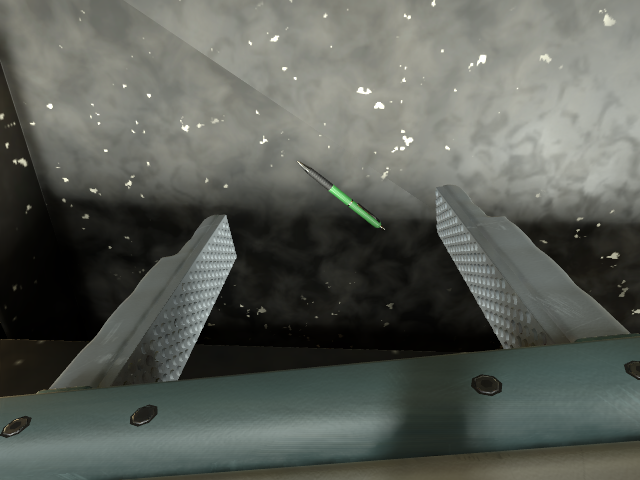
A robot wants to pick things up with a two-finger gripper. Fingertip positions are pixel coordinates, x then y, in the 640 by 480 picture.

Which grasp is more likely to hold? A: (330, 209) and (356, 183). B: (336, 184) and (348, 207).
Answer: A

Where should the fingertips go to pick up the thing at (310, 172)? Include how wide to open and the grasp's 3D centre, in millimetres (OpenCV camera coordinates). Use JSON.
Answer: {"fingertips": [[333, 205], [351, 186]], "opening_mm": 34, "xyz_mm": [28, -54, 519]}

